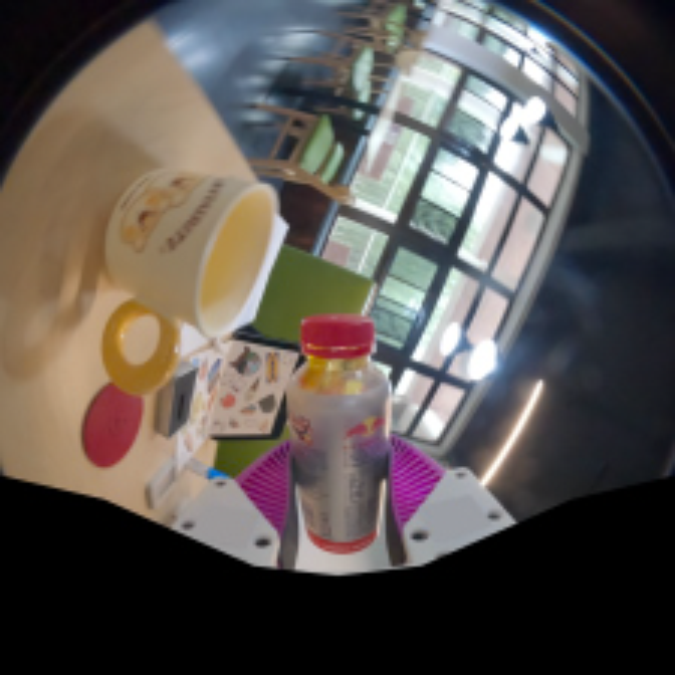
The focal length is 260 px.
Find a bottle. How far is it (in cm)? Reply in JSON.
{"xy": [339, 402], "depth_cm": 9.8}
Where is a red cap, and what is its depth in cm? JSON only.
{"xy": [323, 335], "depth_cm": 10.2}
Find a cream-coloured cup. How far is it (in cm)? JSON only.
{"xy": [191, 248], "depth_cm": 10.3}
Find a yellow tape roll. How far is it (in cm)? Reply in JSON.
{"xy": [143, 378], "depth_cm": 11.3}
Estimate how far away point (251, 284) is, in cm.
17.5
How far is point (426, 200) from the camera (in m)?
2.593
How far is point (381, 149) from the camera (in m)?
2.456
